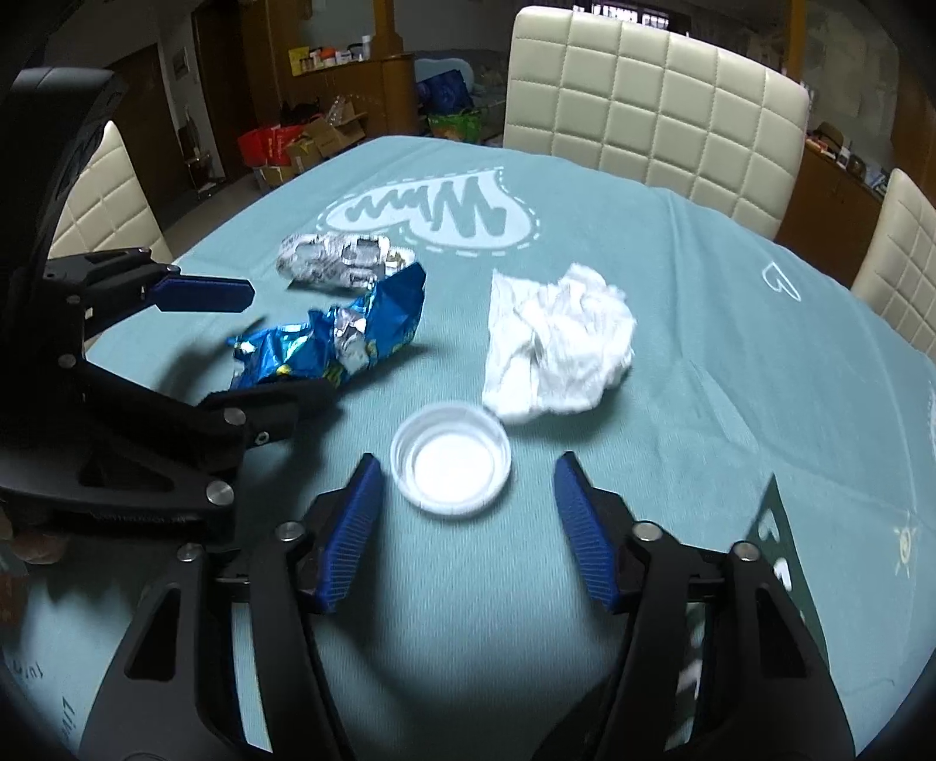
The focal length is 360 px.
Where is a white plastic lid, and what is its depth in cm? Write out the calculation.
Position in the image: (450, 453)
Opposite edges: (390, 459), (510, 459)
Span in the image = 510 - 390 = 120 px
Real span ≈ 4.1 cm
Distance = focal length · real span / span in the image = 360 · 4.1 / 120 = 12.3 cm
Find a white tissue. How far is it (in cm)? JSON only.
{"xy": [560, 342], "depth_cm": 12.5}
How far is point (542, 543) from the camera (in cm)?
10.9
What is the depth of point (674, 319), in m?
0.17
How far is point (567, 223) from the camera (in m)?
0.23
